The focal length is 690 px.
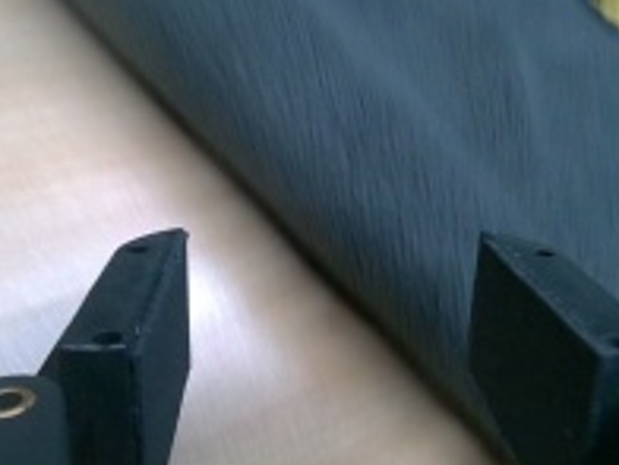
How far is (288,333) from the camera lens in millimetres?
134

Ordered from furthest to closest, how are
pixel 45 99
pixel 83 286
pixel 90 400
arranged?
pixel 45 99 > pixel 83 286 > pixel 90 400

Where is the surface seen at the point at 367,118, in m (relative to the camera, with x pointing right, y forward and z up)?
(0.012, 0.149, 0.024)

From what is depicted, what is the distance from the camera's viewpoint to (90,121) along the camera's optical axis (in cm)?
14.4

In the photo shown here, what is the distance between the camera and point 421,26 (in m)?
0.200

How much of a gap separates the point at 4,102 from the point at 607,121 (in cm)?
16.6

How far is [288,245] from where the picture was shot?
0.479 feet

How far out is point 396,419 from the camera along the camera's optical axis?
12.3 cm

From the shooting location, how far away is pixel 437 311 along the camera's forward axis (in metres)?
0.121

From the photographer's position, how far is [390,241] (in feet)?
0.416

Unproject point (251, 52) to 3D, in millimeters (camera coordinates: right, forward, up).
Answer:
(-13, 149, 39)

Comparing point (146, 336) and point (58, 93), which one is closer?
point (146, 336)

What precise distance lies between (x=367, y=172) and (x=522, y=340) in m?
0.064

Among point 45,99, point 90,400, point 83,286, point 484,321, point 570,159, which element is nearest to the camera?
point 90,400

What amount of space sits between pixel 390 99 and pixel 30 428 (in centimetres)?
11.1

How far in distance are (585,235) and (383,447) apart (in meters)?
0.083

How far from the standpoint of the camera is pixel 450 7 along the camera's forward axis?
211 millimetres

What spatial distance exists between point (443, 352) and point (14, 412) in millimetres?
78

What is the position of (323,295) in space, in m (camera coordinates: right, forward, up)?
(0.003, 0.144, -0.013)

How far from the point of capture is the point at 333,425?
12.5 centimetres

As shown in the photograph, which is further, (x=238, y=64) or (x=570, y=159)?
(x=570, y=159)

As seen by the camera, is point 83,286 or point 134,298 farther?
point 83,286

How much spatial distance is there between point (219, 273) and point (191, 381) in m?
0.025
